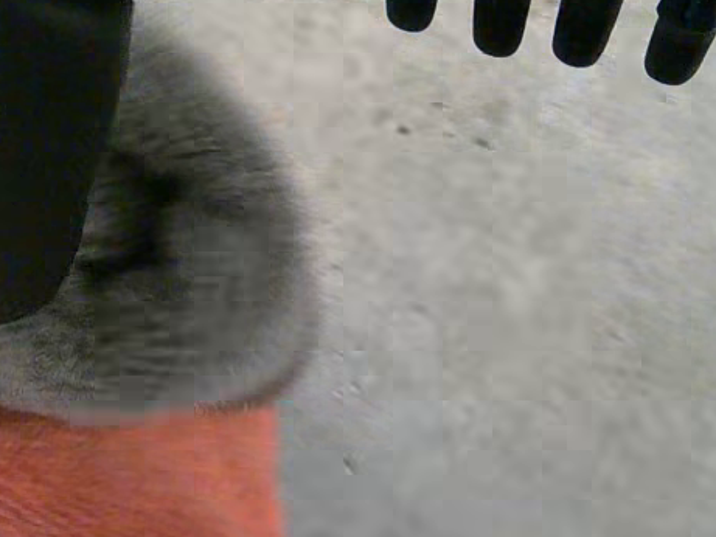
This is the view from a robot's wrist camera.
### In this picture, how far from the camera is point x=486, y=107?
56.5cm

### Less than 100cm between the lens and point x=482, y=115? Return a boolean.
True

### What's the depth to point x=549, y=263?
57.8cm

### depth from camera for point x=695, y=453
59.4cm

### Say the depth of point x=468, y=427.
59.9cm

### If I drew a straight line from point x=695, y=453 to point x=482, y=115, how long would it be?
39.8cm

